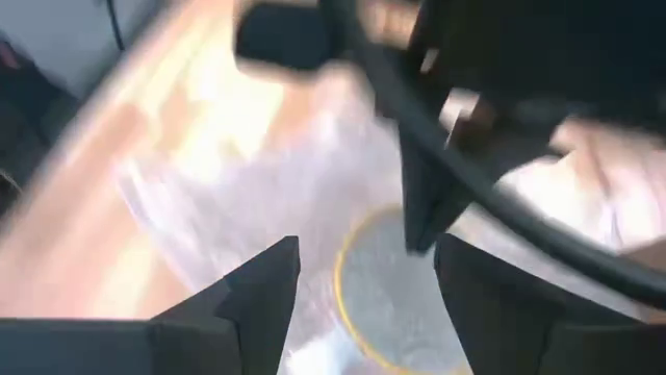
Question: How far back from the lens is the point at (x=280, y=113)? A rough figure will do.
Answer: 0.31 metres

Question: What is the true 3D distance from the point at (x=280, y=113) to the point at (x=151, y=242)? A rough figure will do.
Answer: 0.15 metres

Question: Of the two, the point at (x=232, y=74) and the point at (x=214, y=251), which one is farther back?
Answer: The point at (x=232, y=74)

